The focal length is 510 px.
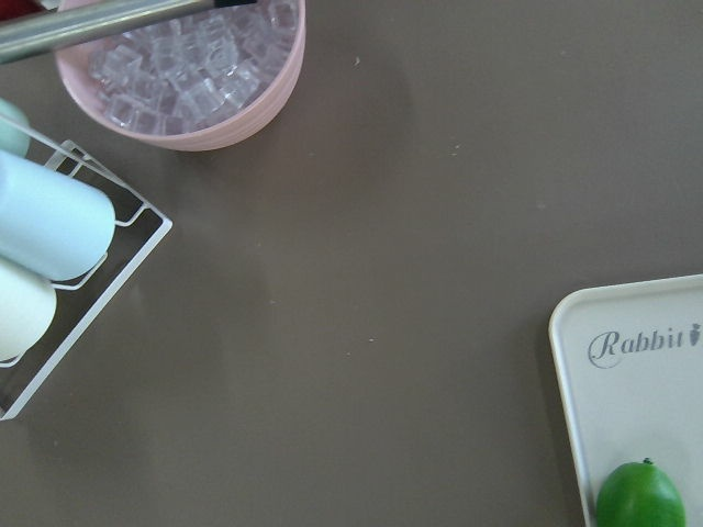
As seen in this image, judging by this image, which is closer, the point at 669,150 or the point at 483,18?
the point at 669,150

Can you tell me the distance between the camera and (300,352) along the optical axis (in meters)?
0.427

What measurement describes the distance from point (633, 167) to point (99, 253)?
0.424 metres

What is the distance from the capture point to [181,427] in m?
0.427

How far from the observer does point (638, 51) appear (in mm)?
439

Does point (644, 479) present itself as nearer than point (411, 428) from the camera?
Yes

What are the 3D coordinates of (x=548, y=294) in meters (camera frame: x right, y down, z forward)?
(0.159, 0.023, 0.413)

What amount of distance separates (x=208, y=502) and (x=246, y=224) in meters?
0.233

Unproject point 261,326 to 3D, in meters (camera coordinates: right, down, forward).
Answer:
(-0.077, 0.051, 0.434)

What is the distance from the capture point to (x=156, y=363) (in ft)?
1.439

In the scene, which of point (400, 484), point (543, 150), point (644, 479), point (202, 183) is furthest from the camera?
point (202, 183)

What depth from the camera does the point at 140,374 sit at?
43.9 centimetres

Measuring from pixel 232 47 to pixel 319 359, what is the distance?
263mm

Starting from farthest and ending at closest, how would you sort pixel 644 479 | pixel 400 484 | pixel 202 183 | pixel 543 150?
1. pixel 202 183
2. pixel 543 150
3. pixel 400 484
4. pixel 644 479

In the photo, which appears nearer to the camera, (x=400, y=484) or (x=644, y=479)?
(x=644, y=479)

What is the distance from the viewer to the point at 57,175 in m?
0.346

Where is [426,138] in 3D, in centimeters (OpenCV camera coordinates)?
(6.5, -11.2, 44.6)

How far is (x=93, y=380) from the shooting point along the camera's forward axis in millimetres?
442

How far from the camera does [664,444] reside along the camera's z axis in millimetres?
385

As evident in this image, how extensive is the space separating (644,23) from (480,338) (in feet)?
1.019

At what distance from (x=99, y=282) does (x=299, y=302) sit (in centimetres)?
18.1

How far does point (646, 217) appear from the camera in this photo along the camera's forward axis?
41.5 cm

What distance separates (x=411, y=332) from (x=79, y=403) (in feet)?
0.957
